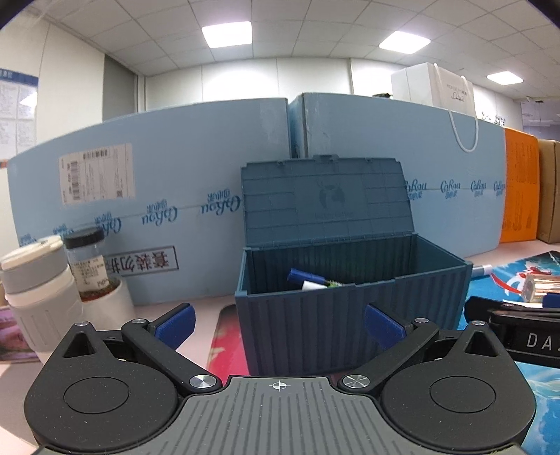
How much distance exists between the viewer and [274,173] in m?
0.296

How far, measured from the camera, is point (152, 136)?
0.294 m

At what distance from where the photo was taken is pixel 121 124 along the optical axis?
0.277 meters

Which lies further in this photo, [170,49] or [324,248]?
[170,49]

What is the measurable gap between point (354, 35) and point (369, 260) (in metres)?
3.716

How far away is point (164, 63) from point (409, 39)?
3546 millimetres

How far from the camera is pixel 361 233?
0.959 feet

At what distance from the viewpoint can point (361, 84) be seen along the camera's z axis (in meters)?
3.481

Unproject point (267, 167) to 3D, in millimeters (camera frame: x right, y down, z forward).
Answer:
(-16, -87, 297)

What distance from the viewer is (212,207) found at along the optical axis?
0.340 m

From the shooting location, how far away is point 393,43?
103.76 inches

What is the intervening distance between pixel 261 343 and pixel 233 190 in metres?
0.212

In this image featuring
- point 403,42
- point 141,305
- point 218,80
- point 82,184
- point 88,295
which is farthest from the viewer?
point 218,80

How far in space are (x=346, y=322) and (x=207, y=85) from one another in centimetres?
426.6

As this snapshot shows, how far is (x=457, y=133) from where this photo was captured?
34.8cm

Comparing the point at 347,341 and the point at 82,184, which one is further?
the point at 82,184

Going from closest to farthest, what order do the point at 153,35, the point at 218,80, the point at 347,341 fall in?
the point at 347,341, the point at 153,35, the point at 218,80

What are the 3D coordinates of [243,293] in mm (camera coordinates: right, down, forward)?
(-28, 37, 186)

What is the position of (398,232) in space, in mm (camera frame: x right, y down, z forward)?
(142, -11, 294)

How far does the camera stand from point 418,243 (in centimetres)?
28.7

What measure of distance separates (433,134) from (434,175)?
6.8 cm

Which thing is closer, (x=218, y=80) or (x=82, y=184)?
(x=82, y=184)

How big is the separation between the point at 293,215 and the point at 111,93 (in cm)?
369.2
